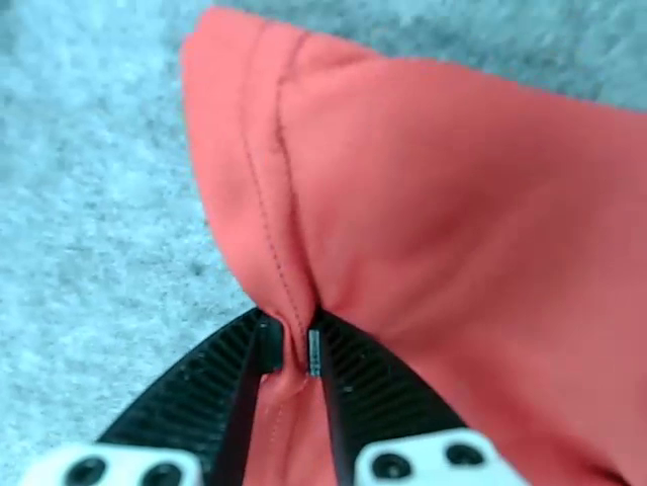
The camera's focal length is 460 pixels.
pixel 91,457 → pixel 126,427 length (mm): 9
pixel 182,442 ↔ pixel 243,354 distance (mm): 27
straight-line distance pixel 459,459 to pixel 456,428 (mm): 7
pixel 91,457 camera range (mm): 74
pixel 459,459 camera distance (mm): 76
